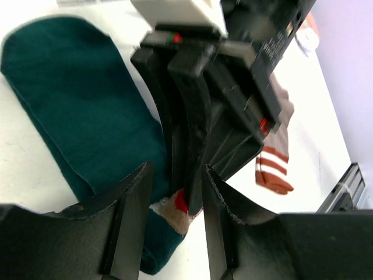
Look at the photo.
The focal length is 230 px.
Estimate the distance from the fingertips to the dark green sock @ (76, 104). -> Distance is 0.09 m.
